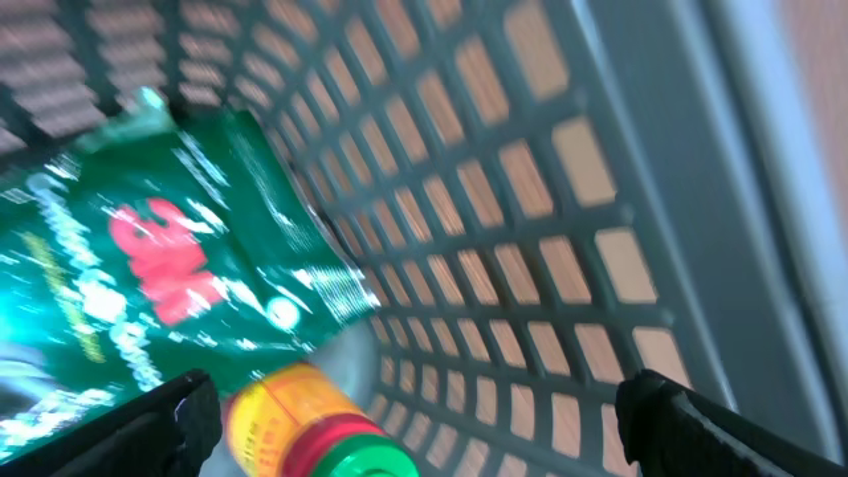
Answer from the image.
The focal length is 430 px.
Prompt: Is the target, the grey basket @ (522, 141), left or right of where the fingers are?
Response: Confirmed: right.

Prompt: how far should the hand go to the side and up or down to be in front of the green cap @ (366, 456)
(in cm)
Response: Approximately 1.9 centimeters to the left and 5.7 centimeters down.

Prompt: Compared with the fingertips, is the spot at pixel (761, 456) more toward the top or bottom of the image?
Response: The spot at pixel (761, 456) is closer to the bottom edge than the fingertips.

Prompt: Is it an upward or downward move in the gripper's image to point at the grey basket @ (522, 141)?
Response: It has to go up to point at the grey basket @ (522, 141).

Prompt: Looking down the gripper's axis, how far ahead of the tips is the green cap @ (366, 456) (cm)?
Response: The green cap @ (366, 456) is 2.7 centimeters ahead.

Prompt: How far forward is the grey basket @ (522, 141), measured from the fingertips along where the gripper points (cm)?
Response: The grey basket @ (522, 141): 6.5 centimeters.

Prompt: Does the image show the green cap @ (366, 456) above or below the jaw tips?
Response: In the image, the green cap @ (366, 456) is below the jaw tips.

